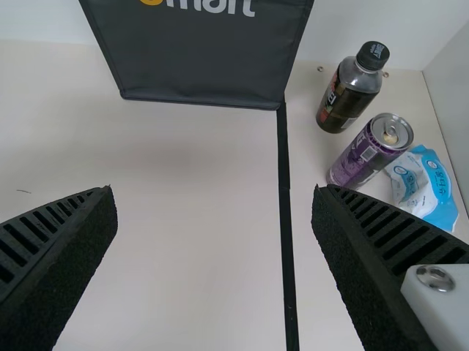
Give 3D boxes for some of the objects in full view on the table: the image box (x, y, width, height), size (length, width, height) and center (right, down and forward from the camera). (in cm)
1. purple beverage can: [327, 113, 87, 76]; [5.6, 5.3, 15.2]; [18.7, -2.1, 42.0] cm
2. dark plastic bottle: [316, 41, 74, 92]; [6.5, 4.8, 16.5]; [18.2, -12.9, 46.4] cm

